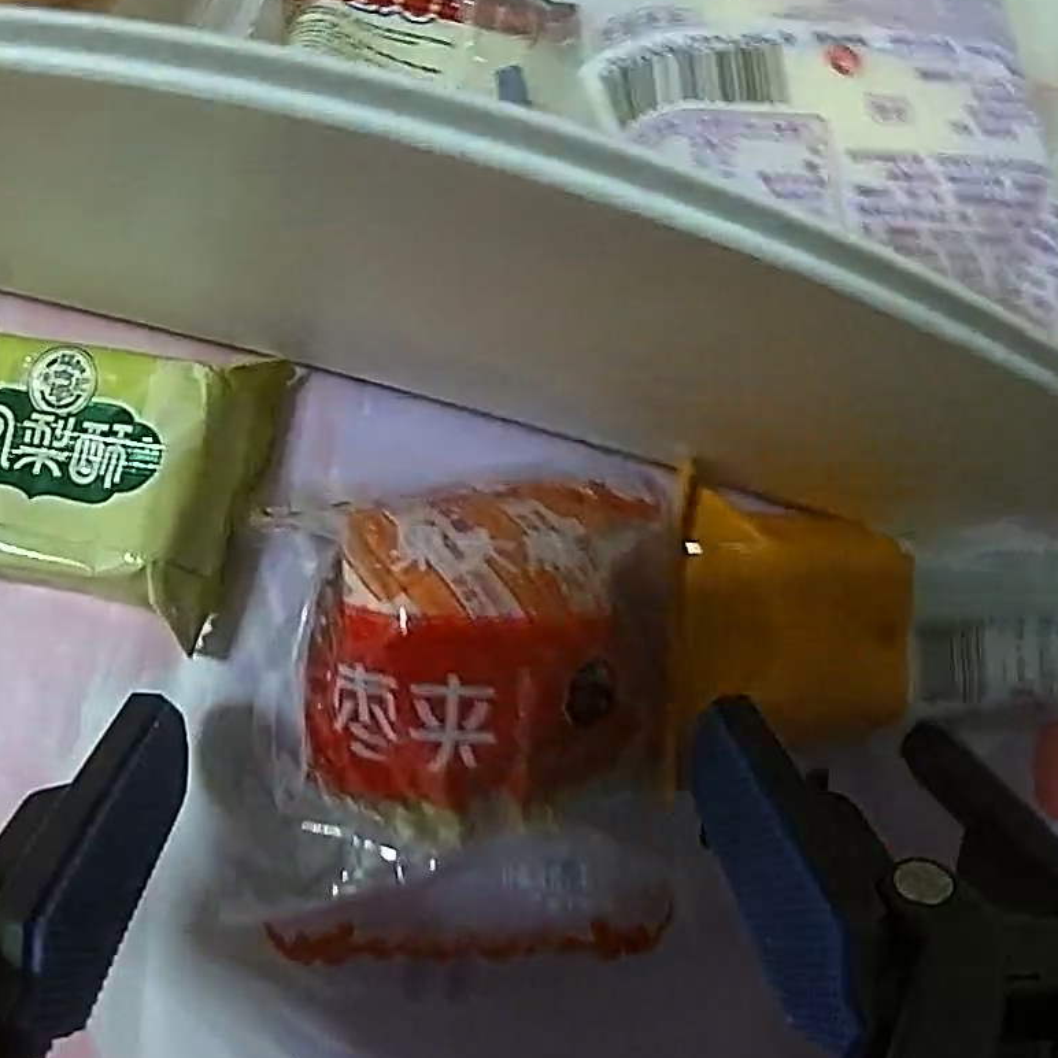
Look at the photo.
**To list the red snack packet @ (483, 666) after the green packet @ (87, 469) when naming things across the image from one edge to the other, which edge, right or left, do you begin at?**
left

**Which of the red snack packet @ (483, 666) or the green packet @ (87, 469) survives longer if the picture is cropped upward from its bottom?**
the green packet

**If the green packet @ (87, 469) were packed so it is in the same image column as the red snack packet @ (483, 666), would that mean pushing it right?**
yes

